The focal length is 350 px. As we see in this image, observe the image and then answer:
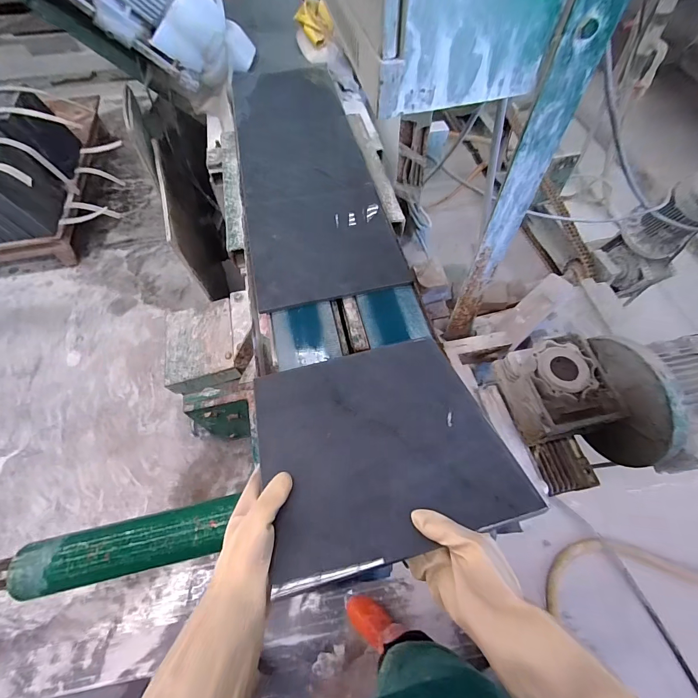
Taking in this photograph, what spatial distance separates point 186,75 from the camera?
40.67 inches

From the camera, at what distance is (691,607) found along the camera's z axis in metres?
1.190

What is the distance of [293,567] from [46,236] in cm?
180.1

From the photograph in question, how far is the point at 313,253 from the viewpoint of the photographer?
72.6 centimetres

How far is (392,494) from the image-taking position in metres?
0.401

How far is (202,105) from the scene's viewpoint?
3.589ft

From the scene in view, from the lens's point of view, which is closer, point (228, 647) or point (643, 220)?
point (228, 647)

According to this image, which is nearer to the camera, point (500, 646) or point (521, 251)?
point (500, 646)

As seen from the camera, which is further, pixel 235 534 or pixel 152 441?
pixel 152 441

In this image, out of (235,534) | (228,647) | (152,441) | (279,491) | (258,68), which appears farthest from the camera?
(152,441)

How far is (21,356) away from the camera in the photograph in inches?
57.56

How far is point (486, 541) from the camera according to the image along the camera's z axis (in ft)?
1.160

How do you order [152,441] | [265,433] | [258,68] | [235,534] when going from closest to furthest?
[235,534] → [265,433] → [258,68] → [152,441]

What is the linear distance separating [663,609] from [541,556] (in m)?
0.581

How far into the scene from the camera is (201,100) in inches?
42.84

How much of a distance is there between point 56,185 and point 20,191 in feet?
0.707

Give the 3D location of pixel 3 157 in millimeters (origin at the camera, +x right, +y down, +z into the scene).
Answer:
(-1281, -709, 1299)

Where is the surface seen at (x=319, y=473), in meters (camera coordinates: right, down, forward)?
(-0.037, 0.154, 0.435)

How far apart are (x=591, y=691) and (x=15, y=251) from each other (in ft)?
7.185

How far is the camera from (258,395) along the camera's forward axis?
52.2cm

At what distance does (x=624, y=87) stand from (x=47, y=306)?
2.634m

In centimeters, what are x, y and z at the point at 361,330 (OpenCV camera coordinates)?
(2.2, -3.4, 65.4)

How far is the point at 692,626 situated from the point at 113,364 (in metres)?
2.336
